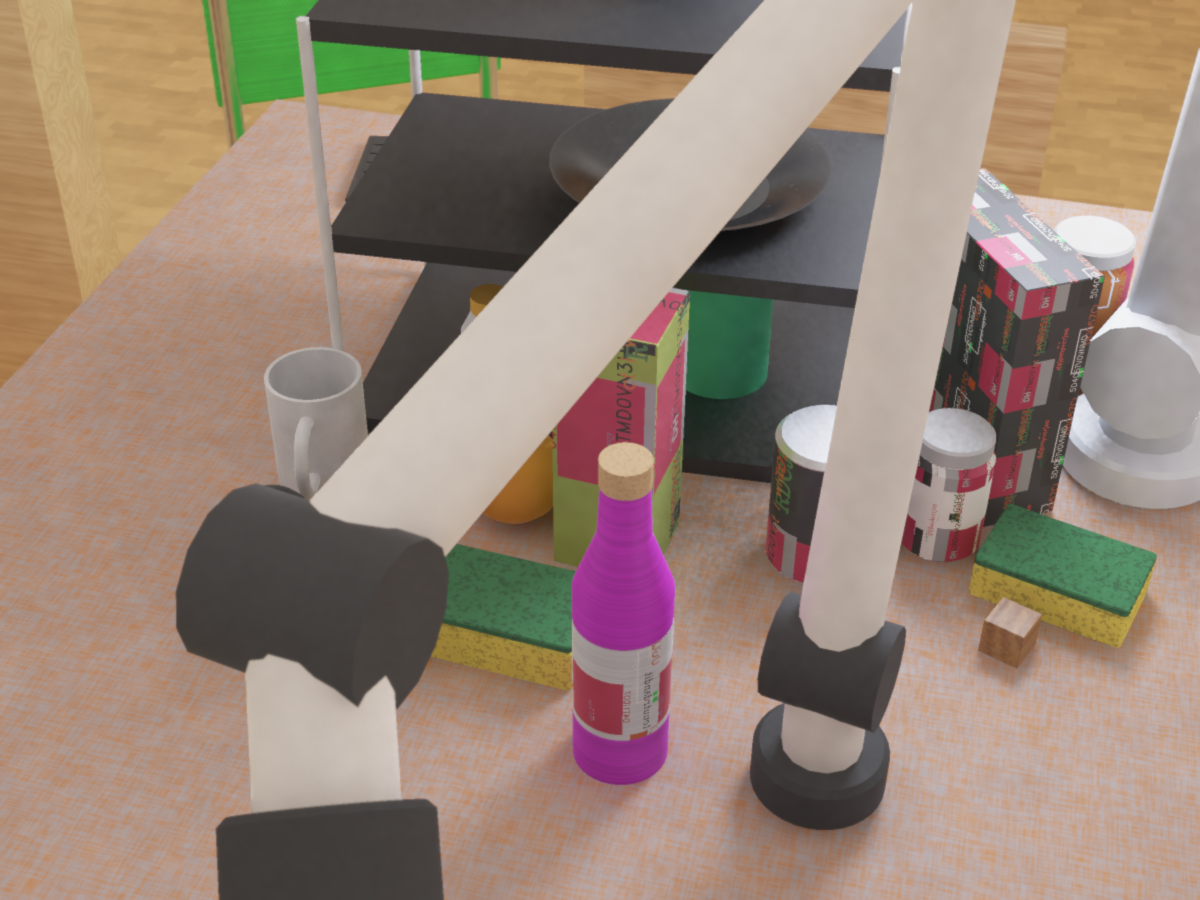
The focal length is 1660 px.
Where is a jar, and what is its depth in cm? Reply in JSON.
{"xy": [950, 486], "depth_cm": 114.2}
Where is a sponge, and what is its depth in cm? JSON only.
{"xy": [1063, 574], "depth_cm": 112.9}
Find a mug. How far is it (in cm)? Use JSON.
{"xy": [316, 423], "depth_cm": 119.7}
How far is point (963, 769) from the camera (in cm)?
103.6
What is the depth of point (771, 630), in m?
0.947
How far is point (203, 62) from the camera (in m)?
3.856
